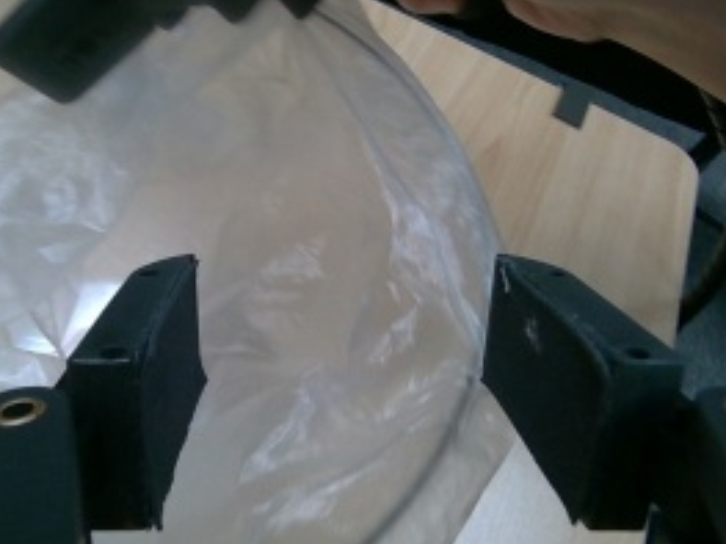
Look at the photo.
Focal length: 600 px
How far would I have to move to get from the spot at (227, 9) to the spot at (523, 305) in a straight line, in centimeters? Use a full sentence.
distance from the spot at (227, 9) to the spot at (523, 305) is roughly 8.4 cm
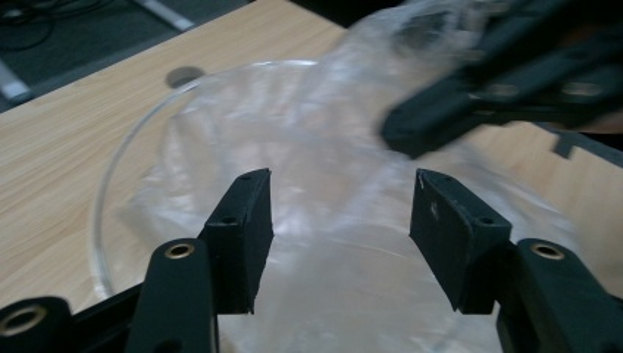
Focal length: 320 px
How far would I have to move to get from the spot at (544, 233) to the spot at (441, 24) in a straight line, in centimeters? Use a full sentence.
distance from the spot at (544, 233) to the spot at (441, 24) is roughly 27.7 cm
